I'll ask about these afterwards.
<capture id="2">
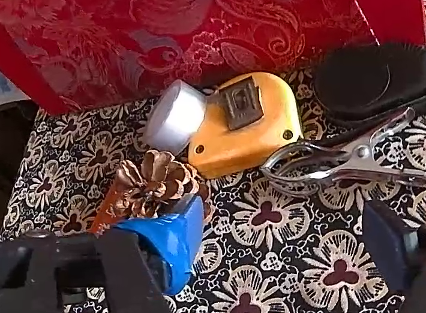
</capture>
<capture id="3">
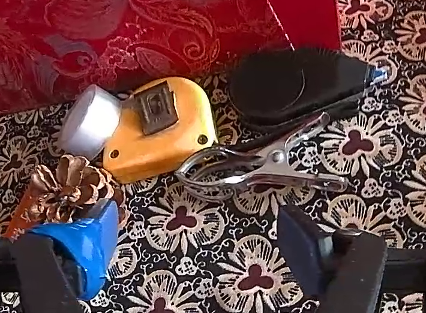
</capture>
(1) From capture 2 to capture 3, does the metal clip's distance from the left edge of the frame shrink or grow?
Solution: shrink
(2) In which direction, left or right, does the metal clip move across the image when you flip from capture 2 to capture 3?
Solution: left
